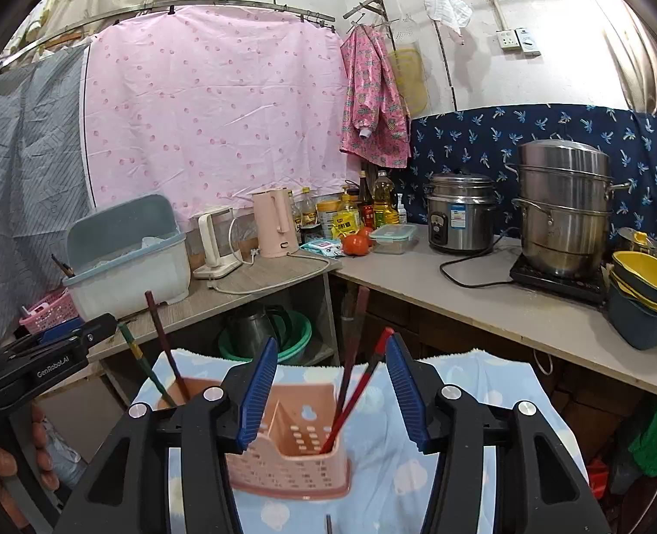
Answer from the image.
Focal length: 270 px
How far would I have to move to get from point 285,363 to point 333,139 in a straight line, in centimetres?
Answer: about 100.0 cm
How far would I have to move to get from point 263,228 to point 466,159 in a straight line, in centimetres?
Answer: about 84.6 cm
How far would I have to move to get from point 330,340 to point 392,419 in a straight line, in centimetres?
Answer: about 65.8 cm
Need depth of point 392,419 from the camera. Give it in centimetres.
Answer: about 32.0 cm
Next: point 330,340 or point 333,139, which is closer to the camera?
Answer: point 330,340
From this vantage point, how far off is point 159,167, in centimetres?
Answer: about 74.7 cm
